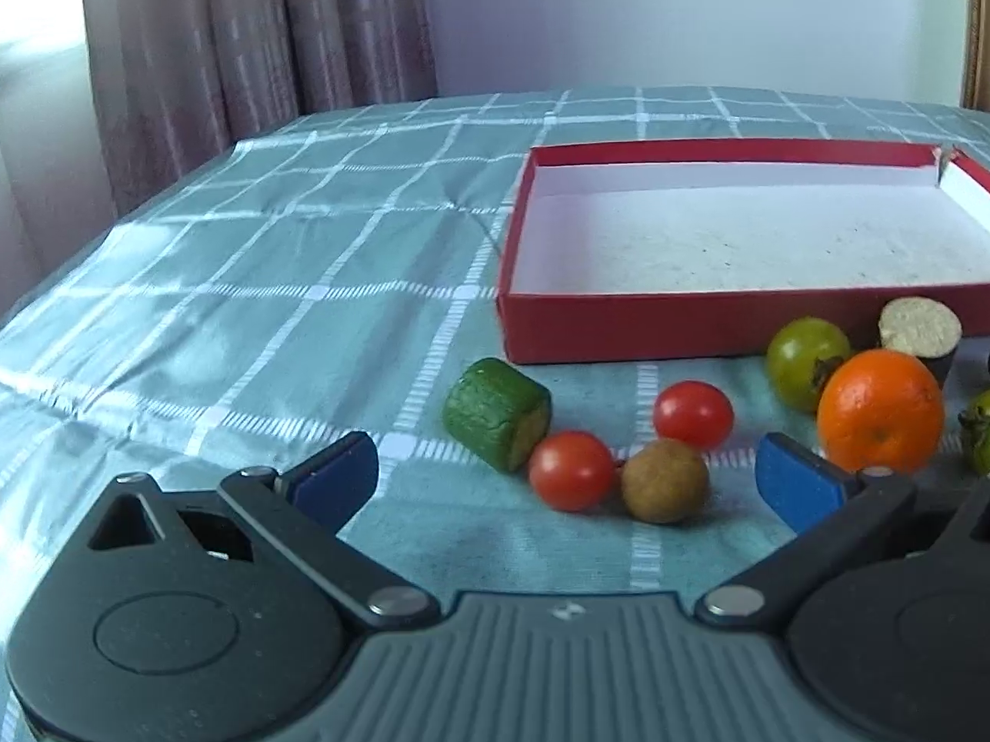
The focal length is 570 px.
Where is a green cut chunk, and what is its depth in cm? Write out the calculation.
Location: (496, 413)
Opposite edges: (470, 451), (524, 375)
Size in the image = sqrt((524 - 470)^2 + (451 - 375)^2) = 93 px
Real size: about 3.1 cm
Depth = focal length * real size / size in the image = 570 * 3.1 / 93 = 19.0 cm
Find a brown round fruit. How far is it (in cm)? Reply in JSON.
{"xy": [667, 489], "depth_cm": 15.5}
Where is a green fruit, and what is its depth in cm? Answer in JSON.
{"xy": [808, 350], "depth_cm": 18.9}
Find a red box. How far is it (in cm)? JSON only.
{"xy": [641, 250], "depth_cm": 30.8}
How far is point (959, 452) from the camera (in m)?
0.17
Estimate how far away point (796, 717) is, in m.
0.04
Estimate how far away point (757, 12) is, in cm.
103.2
